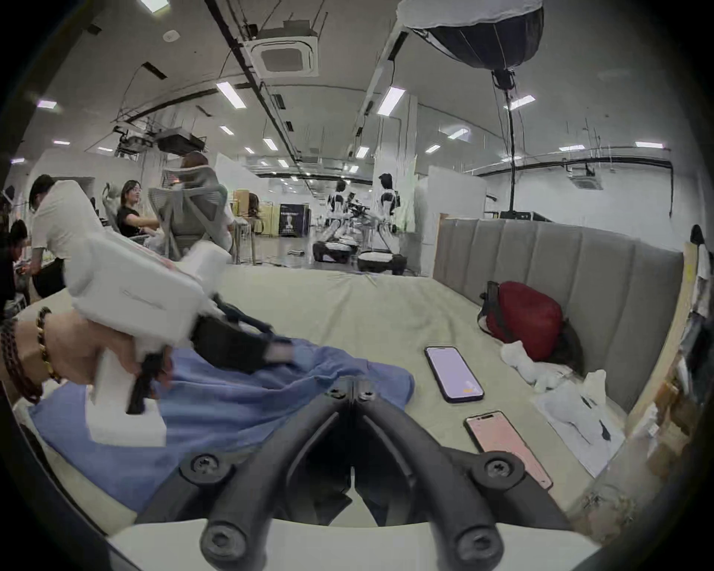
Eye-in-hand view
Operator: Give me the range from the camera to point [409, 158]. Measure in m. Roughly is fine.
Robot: about 5.20m
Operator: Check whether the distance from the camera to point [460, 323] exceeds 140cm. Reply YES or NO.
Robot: NO
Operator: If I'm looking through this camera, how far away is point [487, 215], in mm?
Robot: about 3985mm
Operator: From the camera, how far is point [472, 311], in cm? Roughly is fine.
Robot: about 68cm
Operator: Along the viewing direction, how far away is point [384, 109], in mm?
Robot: about 3450mm
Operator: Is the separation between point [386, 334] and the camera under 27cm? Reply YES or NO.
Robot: NO
